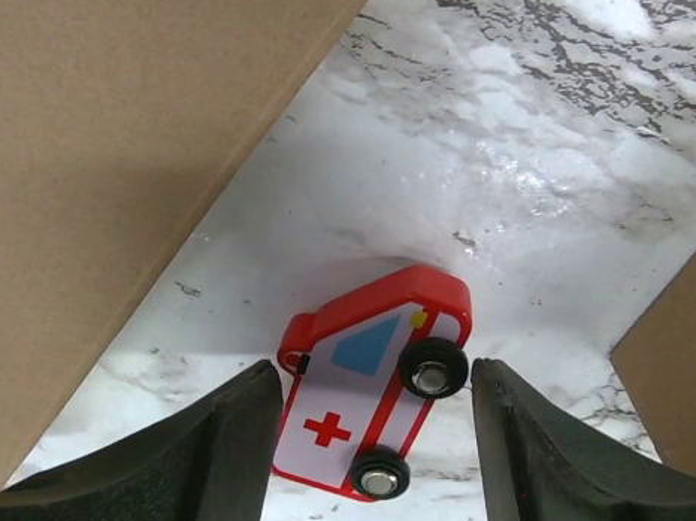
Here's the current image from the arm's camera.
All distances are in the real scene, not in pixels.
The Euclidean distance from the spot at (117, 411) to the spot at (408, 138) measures 11.3 centimeters.
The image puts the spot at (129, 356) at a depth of 16.1 centimeters.
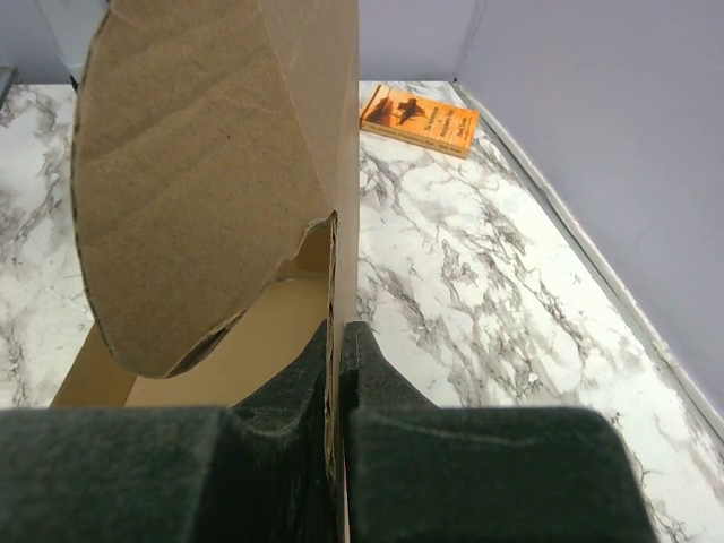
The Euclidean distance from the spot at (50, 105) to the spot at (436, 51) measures 64.1 centimeters.
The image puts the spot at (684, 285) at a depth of 46.9 centimeters.
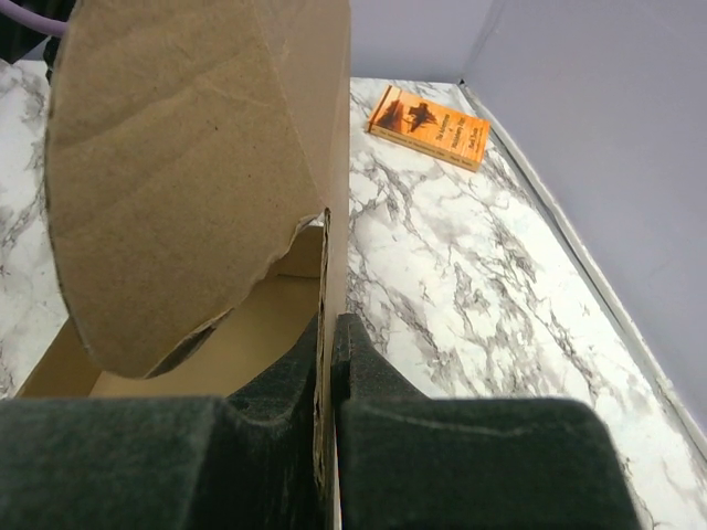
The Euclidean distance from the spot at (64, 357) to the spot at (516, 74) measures 71.5 centimeters.
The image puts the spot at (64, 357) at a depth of 29.0 centimeters.
